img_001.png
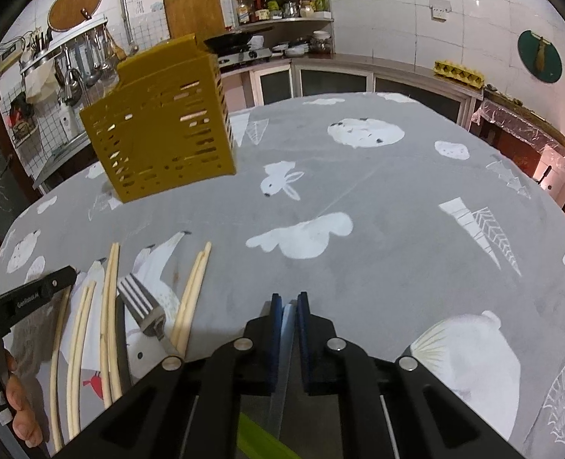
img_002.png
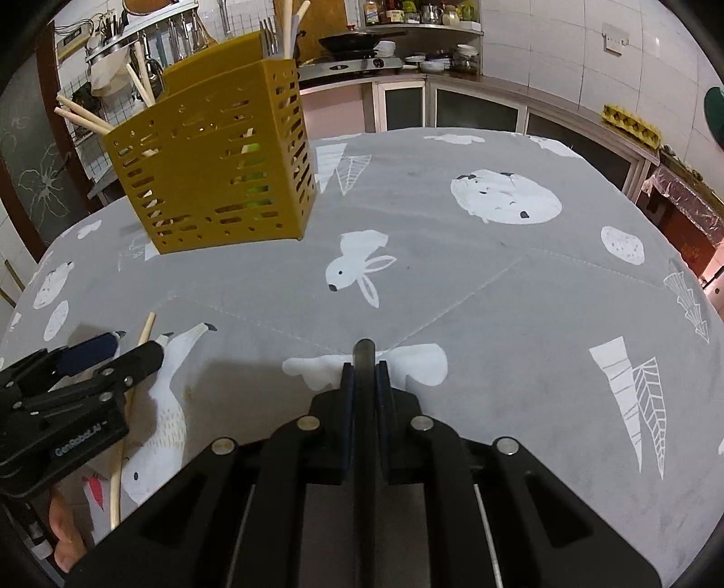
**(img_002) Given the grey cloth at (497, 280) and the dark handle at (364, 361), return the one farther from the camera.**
the grey cloth

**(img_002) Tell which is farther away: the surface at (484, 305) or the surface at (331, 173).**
the surface at (331, 173)

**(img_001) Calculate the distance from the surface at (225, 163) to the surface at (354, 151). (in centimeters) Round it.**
14cm

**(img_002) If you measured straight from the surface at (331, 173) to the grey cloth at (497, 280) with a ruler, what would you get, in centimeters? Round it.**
19cm

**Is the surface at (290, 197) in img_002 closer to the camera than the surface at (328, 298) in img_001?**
no

